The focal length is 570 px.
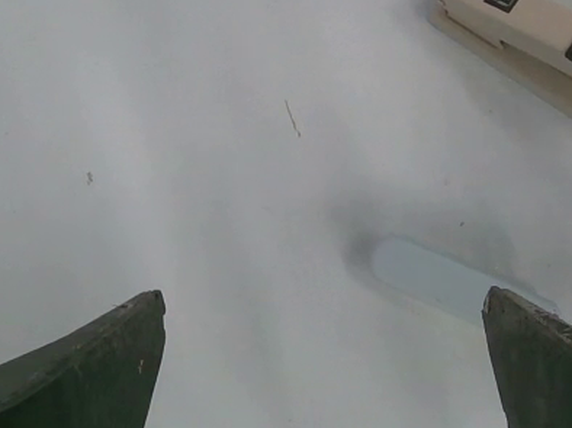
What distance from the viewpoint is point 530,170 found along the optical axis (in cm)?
32.8

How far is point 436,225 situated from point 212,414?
0.18 meters

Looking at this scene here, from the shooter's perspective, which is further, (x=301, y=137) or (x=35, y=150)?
(x=35, y=150)

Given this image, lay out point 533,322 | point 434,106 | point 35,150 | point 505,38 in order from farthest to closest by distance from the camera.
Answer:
point 35,150 → point 434,106 → point 505,38 → point 533,322

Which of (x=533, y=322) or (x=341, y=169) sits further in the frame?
(x=341, y=169)

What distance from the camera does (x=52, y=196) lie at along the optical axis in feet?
1.24

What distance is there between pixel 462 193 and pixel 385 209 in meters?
0.05

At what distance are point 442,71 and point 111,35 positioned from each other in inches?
8.48

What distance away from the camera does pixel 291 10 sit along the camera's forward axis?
36.2 centimetres

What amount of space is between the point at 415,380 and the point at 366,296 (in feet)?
0.19

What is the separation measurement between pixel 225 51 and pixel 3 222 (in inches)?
7.21

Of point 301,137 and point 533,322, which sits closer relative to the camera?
point 533,322

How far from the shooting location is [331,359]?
339 millimetres

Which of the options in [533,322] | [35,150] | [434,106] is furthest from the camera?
[35,150]

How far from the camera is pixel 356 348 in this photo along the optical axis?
0.34 metres

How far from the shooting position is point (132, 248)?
1.202ft

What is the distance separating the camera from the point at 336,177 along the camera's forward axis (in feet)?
1.14

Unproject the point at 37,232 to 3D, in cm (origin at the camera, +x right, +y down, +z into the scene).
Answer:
(-16.0, 1.2, 37.9)

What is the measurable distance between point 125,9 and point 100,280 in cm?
17.7

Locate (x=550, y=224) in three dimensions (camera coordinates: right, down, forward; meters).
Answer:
(0.157, 0.006, 0.323)

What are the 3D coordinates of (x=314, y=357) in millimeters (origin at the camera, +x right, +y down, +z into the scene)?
(18, 87, 341)

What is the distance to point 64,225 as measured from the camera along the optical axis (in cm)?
37.6

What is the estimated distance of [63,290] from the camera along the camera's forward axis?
372 millimetres
